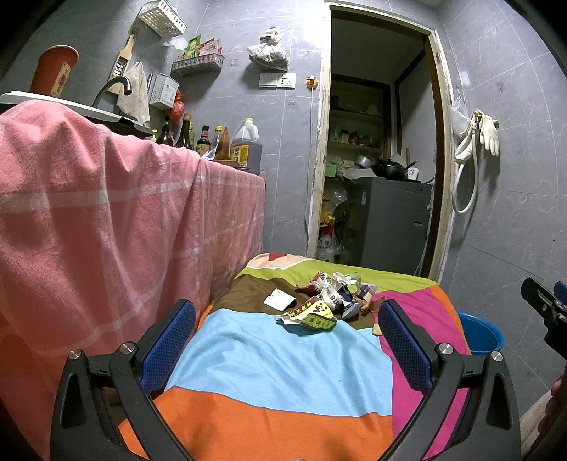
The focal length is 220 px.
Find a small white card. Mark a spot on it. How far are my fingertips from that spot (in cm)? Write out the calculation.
Where the fingertips would meet: at (284, 295), depth ≈ 13.1 cm
Small white card: at (278, 300), depth ≈ 34.4 cm
Forward = object depth − fingertip depth = 34.4 − 13.1 = 21.3 cm
Right of the fingertips ≈ -1.0 cm
Down from the fingertips ≈ 6.4 cm
Straight-line distance = √(forward² + right² + down²) = √(21.3² + (-1.0)² + 6.4²) = 22.3 cm
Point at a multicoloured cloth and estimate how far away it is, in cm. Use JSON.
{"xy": [254, 388], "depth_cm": 18.9}
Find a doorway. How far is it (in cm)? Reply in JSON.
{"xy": [385, 80], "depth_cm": 174.1}
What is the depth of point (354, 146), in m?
2.02
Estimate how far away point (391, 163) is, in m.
1.44
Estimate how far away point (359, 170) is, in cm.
201.7
